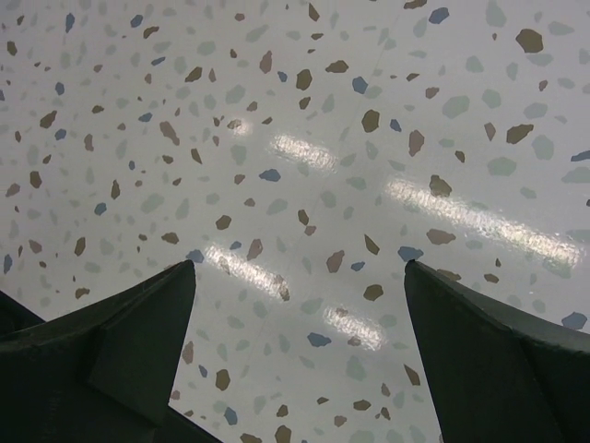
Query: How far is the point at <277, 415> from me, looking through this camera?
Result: 30.6 cm
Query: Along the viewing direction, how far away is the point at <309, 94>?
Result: 31.4 cm
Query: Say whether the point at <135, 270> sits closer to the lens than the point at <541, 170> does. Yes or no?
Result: no
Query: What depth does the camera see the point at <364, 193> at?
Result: 29.7 cm
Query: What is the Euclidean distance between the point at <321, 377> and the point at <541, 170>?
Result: 23.2 cm
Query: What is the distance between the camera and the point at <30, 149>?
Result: 39.7 cm
